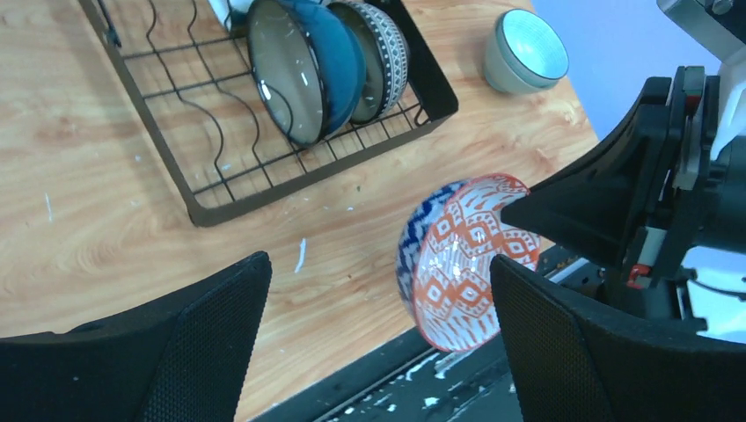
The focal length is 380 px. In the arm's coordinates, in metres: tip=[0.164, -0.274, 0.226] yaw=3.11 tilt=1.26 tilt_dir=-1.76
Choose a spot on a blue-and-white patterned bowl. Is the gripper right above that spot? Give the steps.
Blue-and-white patterned bowl: pixel (428, 211)
Where the gripper would land: (265, 309)
Error right in the picture: about 0.056 m
Error up in the picture: about 0.046 m
Picture right, in the arm's axes = (cos(yaw), sin(yaw)) = (cos(3.11), sin(3.11)) = (-1.000, 0.032)
Picture up, in the arm's axes = (-sin(yaw), cos(yaw)) = (-0.032, -1.000)
Move = error right * picture right + error up * picture up = 0.056 * (-1.000, 0.032) + 0.046 * (-0.032, -1.000) = (-0.057, -0.044) m
Goal = tip + move = (0.164, -0.274) + (-0.057, -0.044) = (0.107, -0.318) m
Length of the move = sqrt((-0.057)^2 + (-0.044)^2) = 0.072 m
Lined up (within 0.02 m)? 0.072 >= 0.02, so no
